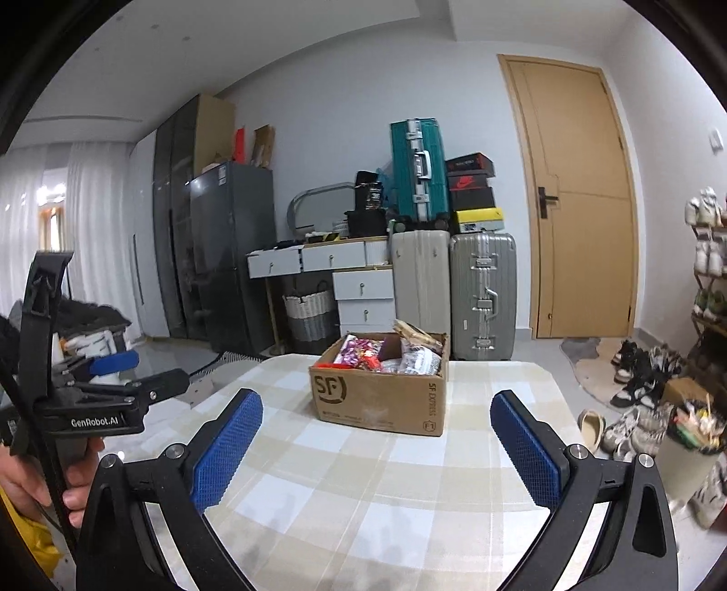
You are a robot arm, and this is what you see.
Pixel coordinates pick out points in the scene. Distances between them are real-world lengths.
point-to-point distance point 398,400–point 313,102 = 234 cm
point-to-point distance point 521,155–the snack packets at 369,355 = 182 cm
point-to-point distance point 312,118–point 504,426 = 237 cm
